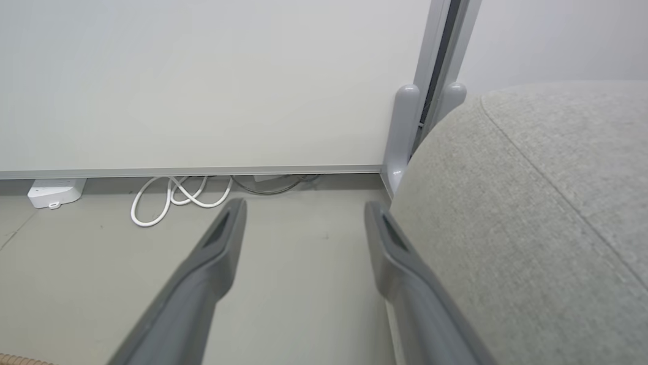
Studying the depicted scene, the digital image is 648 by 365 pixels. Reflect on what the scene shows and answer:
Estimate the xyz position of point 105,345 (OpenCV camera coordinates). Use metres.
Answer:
(-0.300, 0.224, 0.381)

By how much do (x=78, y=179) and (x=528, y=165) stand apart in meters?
0.79

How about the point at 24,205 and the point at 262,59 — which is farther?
the point at 24,205

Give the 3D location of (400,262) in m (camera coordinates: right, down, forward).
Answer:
(0.020, 0.021, 0.079)

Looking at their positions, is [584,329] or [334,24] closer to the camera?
[584,329]

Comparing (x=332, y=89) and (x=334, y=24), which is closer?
(x=334, y=24)

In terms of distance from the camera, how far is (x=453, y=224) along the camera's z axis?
0.20 meters

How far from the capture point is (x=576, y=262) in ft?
0.42

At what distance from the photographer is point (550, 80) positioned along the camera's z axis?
0.53 meters

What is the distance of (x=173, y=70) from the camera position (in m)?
0.46

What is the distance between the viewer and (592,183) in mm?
147

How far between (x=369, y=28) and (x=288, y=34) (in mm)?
120

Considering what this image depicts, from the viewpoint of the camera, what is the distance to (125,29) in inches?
16.44

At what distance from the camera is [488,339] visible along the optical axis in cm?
15.0

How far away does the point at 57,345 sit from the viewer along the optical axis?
1.226ft

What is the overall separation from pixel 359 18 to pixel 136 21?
1.048 ft

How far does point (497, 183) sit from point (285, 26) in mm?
377
